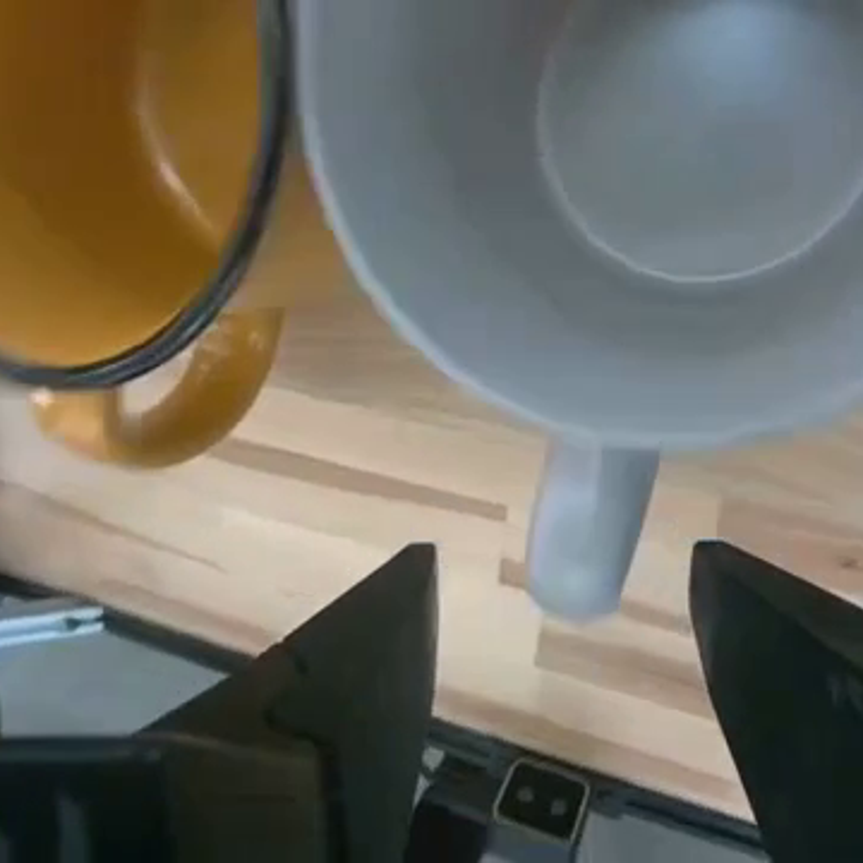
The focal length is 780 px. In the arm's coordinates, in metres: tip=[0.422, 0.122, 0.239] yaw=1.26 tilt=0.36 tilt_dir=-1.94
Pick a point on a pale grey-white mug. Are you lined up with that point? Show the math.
Pale grey-white mug: pixel (715, 204)
Going straight down, the gripper lands at: (590, 520)
Offset right in the image ≈ 0.008 m
Offset up in the image ≈ 0.046 m
Image right, in the arm's axes = (cos(yaw), sin(yaw)) = (cos(1.26), sin(1.26)) = (0.306, 0.952)
Image up, in the arm's axes = (-sin(yaw), cos(yaw)) = (-0.952, 0.306)
Move = offset right * image right + offset up * image up = 0.008 * (0.306, 0.952) + 0.046 * (-0.952, 0.306) = (-0.041, 0.022) m
New position = tip + move = (0.422, 0.122) + (-0.041, 0.022) = (0.381, 0.144) m
Length of the move = sqrt((-0.041)^2 + 0.022^2) = 0.047 m
Lined up (within 0.02 m)? 0.047 >= 0.02, so no
